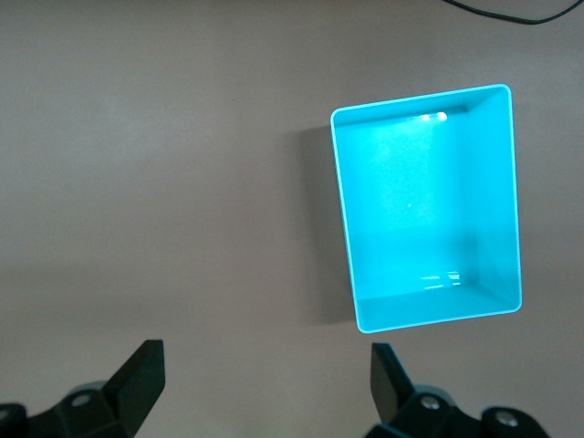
Q: What's the depth to the point at (402,108)?
[A] 91.3 centimeters
[B] 50.3 centimeters
A: B
Q: From the point at (42,329), how far is the point at (499,421)?
[A] 74.2 centimeters
[B] 25.4 centimeters
[C] 14.8 centimeters
[D] 43.4 centimeters
A: A
Q: Quick sanity check: the point at (38,83) more than 20 centimeters out from the camera?
[A] No
[B] Yes
A: B
